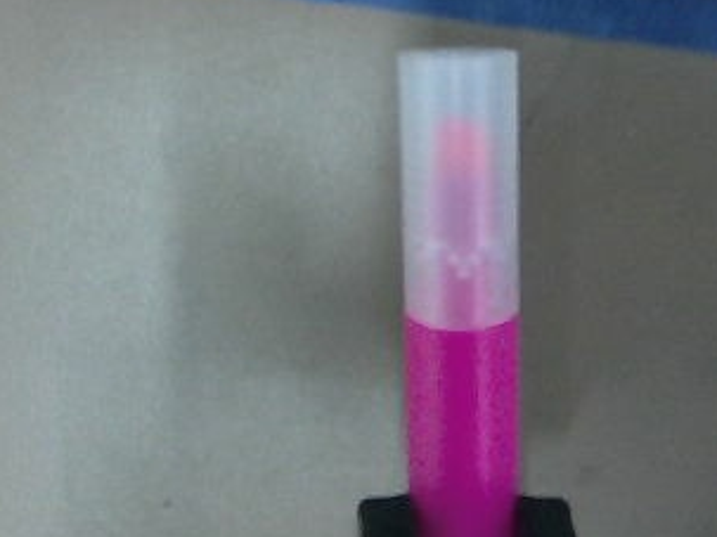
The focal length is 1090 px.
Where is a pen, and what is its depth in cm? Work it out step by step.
Position in the image: (457, 93)
Opposite edges: (407, 394), (516, 393)
Apparent size = sqrt((516 - 407)^2 + (394 - 393)^2) = 109 px
Real size ≈ 1.5 cm
Depth = focal length * real size / apparent size = 1090 * 1.5 / 109 = 15.0 cm
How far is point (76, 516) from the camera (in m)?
0.206
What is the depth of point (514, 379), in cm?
15.3
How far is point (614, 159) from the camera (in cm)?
19.4
